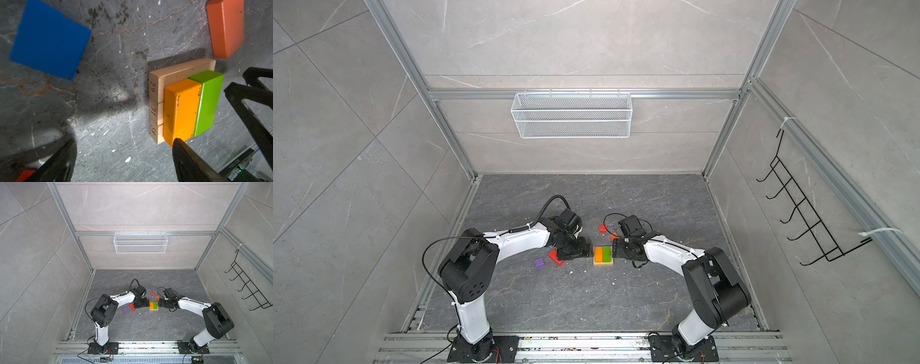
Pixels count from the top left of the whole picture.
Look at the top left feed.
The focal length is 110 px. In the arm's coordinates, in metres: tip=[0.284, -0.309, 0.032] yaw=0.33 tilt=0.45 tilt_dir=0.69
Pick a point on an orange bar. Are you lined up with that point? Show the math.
Orange bar: pixel (181, 108)
Spot straight below the gripper: (115, 130)
Error right in the image ~ 0.049 m
Error up in the image ~ 0.028 m
Image right, in the arm's axes = (cos(yaw), sin(yaw)) = (cos(0.33), sin(0.33)) = (0.946, 0.324)
Image up, in the arm's axes = (-sin(yaw), cos(yaw)) = (-0.324, 0.946)
Move = error right * image right + error up * image up = 0.049 * (0.946, 0.324) + 0.028 * (-0.324, 0.946) = (0.037, 0.042) m
Target = tip + move = (0.284, -0.309) + (0.037, 0.042) = (0.321, -0.267) m
Length of the move = sqrt(0.037**2 + 0.042**2) = 0.056 m
Lined up (within 0.02 m)? 0.056 >= 0.02, so no
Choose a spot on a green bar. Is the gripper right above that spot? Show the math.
Green bar: pixel (207, 101)
Spot straight below the gripper: (115, 130)
Error right in the image ~ 0.082 m
Error up in the image ~ 0.027 m
Image right, in the arm's axes = (cos(yaw), sin(yaw)) = (cos(0.33), sin(0.33)) = (0.946, 0.324)
Image up, in the arm's axes = (-sin(yaw), cos(yaw)) = (-0.324, 0.946)
Move = error right * image right + error up * image up = 0.082 * (0.946, 0.324) + 0.027 * (-0.324, 0.946) = (0.069, 0.052) m
Target = tip + move = (0.284, -0.309) + (0.069, 0.052) = (0.353, -0.257) m
Length of the move = sqrt(0.069**2 + 0.052**2) = 0.086 m
Lined up (within 0.02 m)? 0.086 >= 0.02, so no
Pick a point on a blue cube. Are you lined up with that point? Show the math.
Blue cube: pixel (50, 37)
Spot straight below the gripper: (115, 130)
Error right in the image ~ -0.040 m
Error up in the image ~ 0.079 m
Image right, in the arm's axes = (cos(yaw), sin(yaw)) = (cos(0.33), sin(0.33)) = (0.946, 0.324)
Image up, in the arm's axes = (-sin(yaw), cos(yaw)) = (-0.324, 0.946)
Move = error right * image right + error up * image up = -0.040 * (0.946, 0.324) + 0.079 * (-0.324, 0.946) = (-0.063, 0.062) m
Target = tip + move = (0.284, -0.309) + (-0.063, 0.062) = (0.221, -0.247) m
Length of the move = sqrt((-0.063)**2 + 0.062**2) = 0.088 m
Lined up (within 0.02 m)? 0.088 >= 0.02, so no
